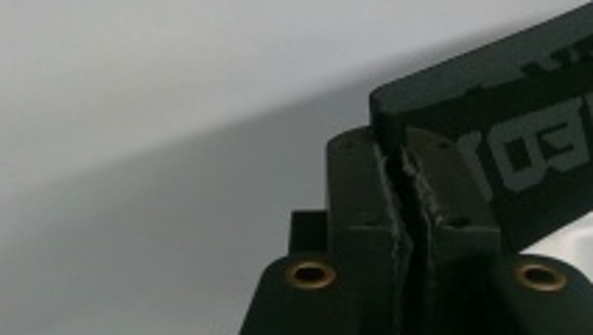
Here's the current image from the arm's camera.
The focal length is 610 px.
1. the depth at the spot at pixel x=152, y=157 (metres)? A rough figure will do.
About 0.21 m
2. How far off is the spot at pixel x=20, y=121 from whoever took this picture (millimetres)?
About 209 mm
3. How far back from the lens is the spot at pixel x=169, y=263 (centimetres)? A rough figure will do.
About 20 cm
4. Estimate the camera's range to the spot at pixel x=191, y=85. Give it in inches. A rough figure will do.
About 9 in
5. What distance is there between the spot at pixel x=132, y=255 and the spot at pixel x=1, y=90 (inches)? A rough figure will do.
About 3 in
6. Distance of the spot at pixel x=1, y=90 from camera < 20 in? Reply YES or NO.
YES
